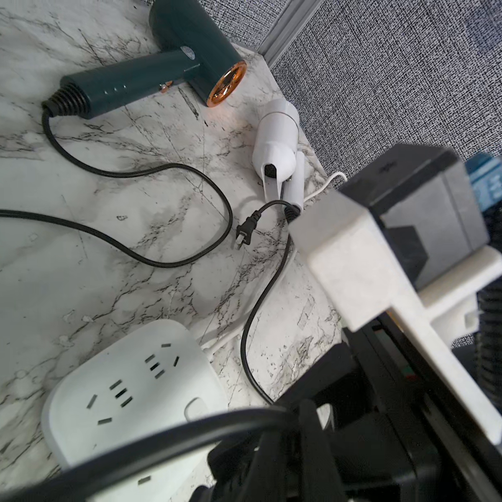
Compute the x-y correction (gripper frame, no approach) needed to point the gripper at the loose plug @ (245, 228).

4.6 centimetres to the left, 3.1 centimetres down

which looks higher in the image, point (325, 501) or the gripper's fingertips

The gripper's fingertips

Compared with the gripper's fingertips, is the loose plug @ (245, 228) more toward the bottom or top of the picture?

Top

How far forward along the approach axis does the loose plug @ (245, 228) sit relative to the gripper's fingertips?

Approx. 23.7 centimetres

